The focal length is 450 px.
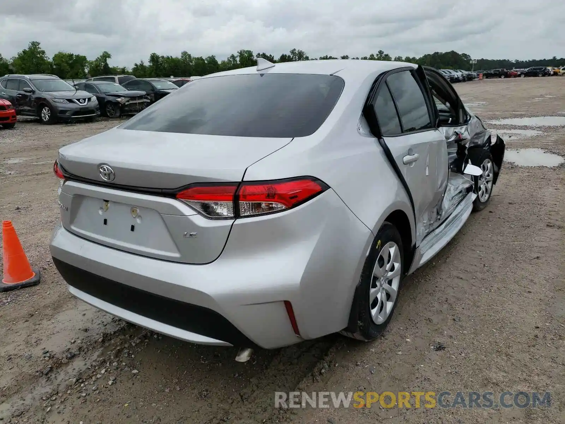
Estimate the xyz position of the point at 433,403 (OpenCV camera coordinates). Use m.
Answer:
(0.80, 1.02, 2.39)

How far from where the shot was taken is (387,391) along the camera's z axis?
2.50 m

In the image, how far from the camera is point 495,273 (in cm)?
384

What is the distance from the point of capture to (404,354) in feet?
9.20

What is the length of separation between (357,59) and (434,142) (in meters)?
0.88

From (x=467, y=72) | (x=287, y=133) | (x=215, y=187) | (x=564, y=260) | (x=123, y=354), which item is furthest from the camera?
(x=467, y=72)

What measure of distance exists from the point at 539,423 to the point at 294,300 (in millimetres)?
1376

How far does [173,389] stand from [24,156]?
9373 millimetres

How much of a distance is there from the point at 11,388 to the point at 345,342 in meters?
2.01

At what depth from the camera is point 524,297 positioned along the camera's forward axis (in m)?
3.42

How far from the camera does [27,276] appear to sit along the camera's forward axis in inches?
154

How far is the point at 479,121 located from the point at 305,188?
4305 mm

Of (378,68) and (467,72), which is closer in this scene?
(378,68)

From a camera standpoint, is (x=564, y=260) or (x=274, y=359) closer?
(x=274, y=359)

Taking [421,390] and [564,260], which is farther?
[564,260]

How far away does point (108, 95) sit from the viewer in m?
17.5

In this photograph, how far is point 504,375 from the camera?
2.57m

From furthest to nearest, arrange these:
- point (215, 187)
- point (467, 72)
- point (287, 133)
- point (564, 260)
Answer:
point (467, 72) > point (564, 260) > point (287, 133) > point (215, 187)

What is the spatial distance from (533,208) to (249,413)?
4.58 metres

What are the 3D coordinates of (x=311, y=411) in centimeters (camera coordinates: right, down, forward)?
(15, 105, 238)

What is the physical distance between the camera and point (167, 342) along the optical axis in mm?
3012

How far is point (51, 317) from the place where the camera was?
11.1 feet

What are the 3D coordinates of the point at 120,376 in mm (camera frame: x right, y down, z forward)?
(-963, 977, 2686)
